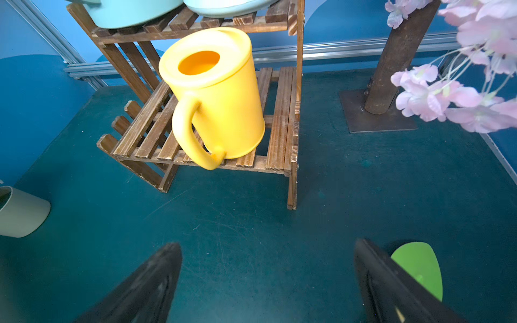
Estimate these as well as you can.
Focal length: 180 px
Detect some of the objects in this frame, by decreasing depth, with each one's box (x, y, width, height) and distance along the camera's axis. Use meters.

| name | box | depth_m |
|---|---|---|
| brown metal post | [364, 0, 77, 114] | 0.312 |
| wooden slatted shelf | [67, 0, 238, 209] | 0.290 |
| green plastic object | [391, 242, 52, 59] | 0.278 |
| yellow watering can | [159, 27, 106, 143] | 0.188 |
| pink artificial flower | [391, 64, 47, 22] | 0.176 |
| pink artificial flower | [396, 80, 54, 42] | 0.155 |
| pink artificial flower | [441, 81, 42, 26] | 0.149 |

